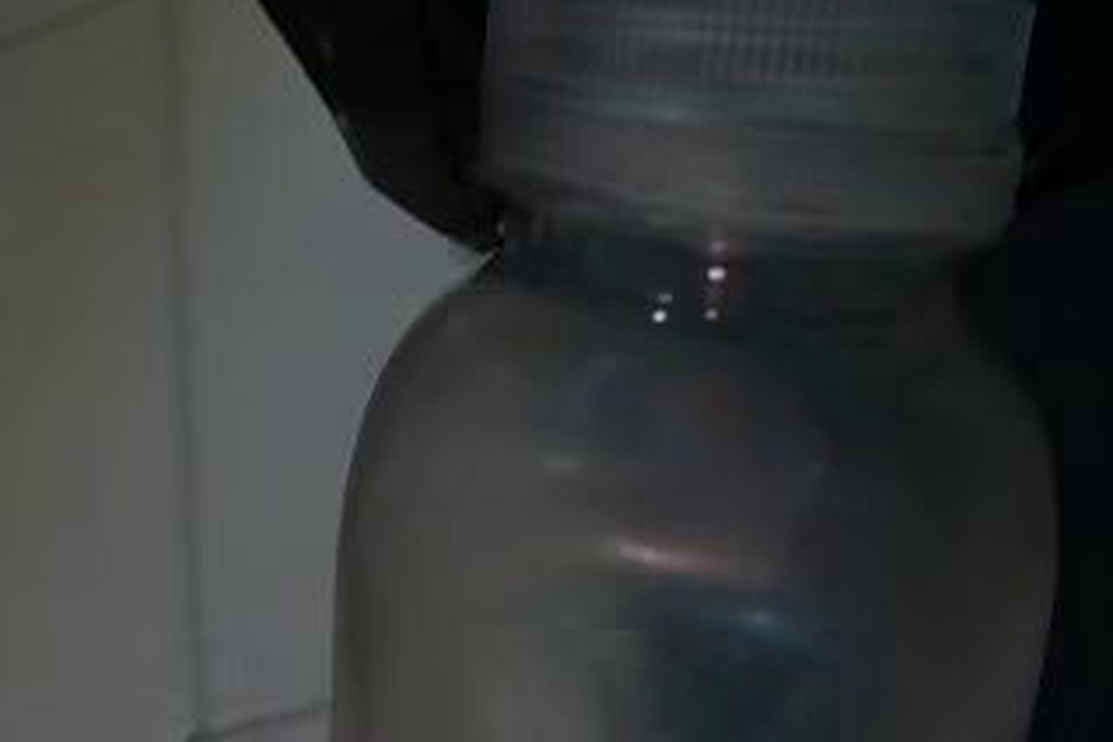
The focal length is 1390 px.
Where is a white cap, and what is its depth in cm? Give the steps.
Location: (698, 71)
Edge pixels: (487, 57), (1017, 96)
Size in pixels = √((1017 − 487)² + (96 − 57)²) = 531 px
Real size ≈ 3.1 cm
Distance from the camera = focal length × real size / size in pixels = 1390 × 3.1 / 531 = 8.1 cm
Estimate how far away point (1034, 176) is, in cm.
8.7
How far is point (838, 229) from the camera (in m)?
0.080
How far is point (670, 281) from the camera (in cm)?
8.3
